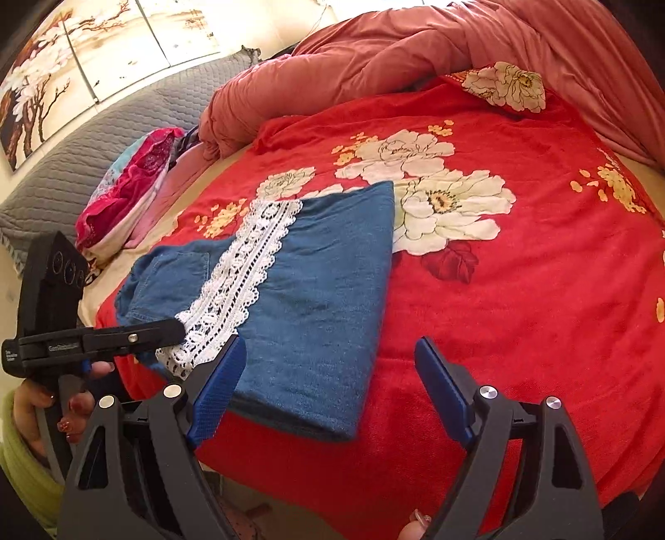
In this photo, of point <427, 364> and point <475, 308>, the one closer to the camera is point <427, 364>.
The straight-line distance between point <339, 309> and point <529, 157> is 30.1 centimeters.
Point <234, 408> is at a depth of 13.5 centimeters.
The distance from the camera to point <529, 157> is 22.1 centimeters.
